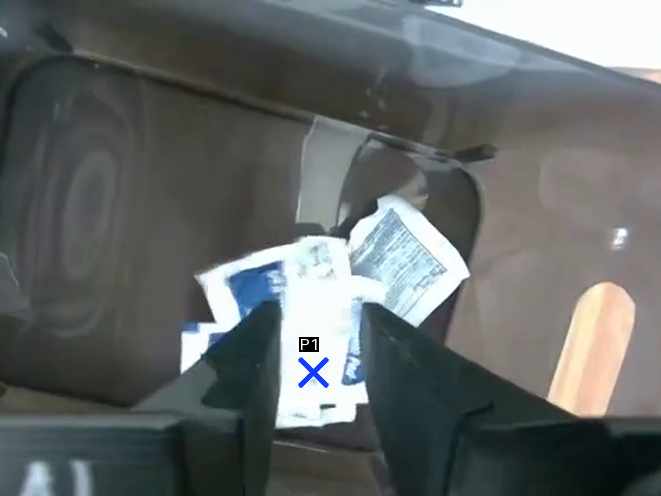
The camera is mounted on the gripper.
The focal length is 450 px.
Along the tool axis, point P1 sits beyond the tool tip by 3 cm.
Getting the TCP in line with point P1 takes 0 cm to the left and 4 cm down.
